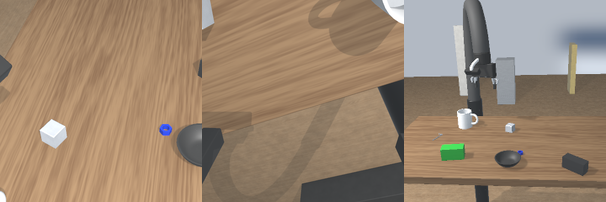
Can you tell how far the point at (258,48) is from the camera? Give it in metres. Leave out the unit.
0.27
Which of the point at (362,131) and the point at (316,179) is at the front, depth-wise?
point at (362,131)
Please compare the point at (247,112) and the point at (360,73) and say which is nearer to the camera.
point at (360,73)
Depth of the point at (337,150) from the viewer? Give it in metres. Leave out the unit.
1.50
